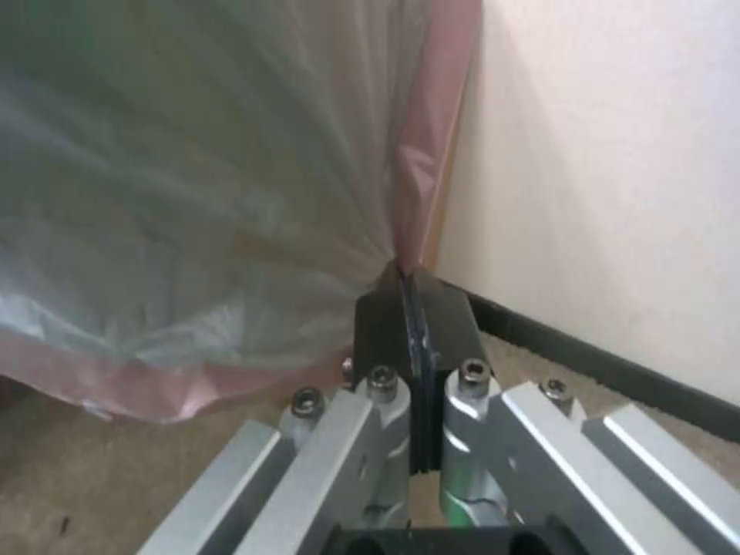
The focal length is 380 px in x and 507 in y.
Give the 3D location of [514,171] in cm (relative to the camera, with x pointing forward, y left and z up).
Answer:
(45.0, -17.3, 9.5)

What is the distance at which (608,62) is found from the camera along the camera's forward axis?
36.7cm

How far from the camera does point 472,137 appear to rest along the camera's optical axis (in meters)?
0.456

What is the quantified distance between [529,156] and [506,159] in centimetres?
2.6

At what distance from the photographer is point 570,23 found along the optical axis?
369mm

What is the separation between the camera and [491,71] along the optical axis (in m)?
0.417

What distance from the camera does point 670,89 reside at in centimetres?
35.5

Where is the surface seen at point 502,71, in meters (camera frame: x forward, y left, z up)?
(0.412, -0.146, 0.171)

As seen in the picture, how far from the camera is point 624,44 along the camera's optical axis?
356mm

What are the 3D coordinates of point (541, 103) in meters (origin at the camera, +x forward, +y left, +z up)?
(0.409, -0.188, 0.143)

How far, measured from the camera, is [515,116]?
42.5 cm

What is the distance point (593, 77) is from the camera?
1.240 ft

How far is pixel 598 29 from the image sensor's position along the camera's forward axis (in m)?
0.361

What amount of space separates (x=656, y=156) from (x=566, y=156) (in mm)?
84
